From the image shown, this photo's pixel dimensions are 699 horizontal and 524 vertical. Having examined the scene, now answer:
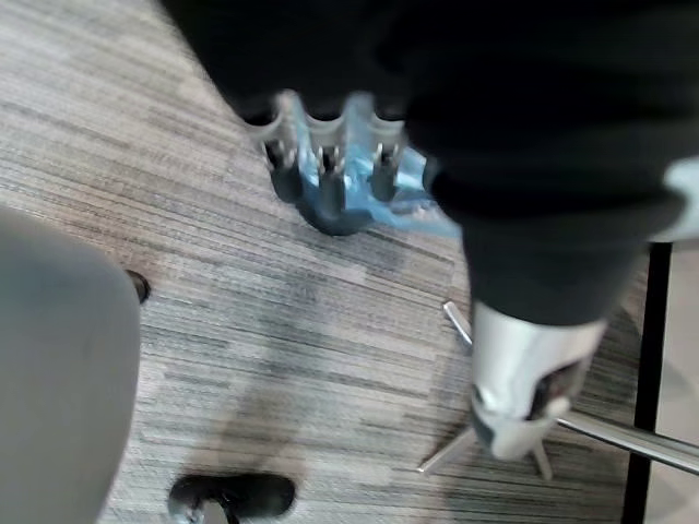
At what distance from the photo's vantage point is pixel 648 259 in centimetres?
87.7

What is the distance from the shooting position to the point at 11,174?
418 mm

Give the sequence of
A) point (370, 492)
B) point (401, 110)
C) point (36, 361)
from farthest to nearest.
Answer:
point (370, 492) → point (36, 361) → point (401, 110)

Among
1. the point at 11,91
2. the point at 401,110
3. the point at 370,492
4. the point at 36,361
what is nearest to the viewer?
the point at 401,110

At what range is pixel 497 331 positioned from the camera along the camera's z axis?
6.8cm

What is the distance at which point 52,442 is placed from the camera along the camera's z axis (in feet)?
0.439

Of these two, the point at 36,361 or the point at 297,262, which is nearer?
the point at 36,361

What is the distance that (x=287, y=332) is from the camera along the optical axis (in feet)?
1.755

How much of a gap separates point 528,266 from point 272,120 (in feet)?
0.320

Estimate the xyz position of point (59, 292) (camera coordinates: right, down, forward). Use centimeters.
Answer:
(-13.3, 0.9, 14.5)

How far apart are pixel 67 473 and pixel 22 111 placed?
52.2 centimetres

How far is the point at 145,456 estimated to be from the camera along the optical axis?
45.0cm

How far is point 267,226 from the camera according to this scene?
21.03 inches

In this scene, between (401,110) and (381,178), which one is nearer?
(401,110)

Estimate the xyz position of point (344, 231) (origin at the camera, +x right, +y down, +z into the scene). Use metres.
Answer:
(-0.025, -0.068, 0.565)

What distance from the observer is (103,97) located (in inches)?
18.17

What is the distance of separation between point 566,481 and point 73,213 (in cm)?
104.3

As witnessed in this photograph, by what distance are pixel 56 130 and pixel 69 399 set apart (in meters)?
0.479

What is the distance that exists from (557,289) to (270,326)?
50.9 centimetres

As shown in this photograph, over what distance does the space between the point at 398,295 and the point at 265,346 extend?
0.254m

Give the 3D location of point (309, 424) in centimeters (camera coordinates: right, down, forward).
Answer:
(-8.1, 25.1, 53.9)

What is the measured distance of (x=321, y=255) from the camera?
0.567 m

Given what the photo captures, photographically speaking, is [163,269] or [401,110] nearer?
[401,110]
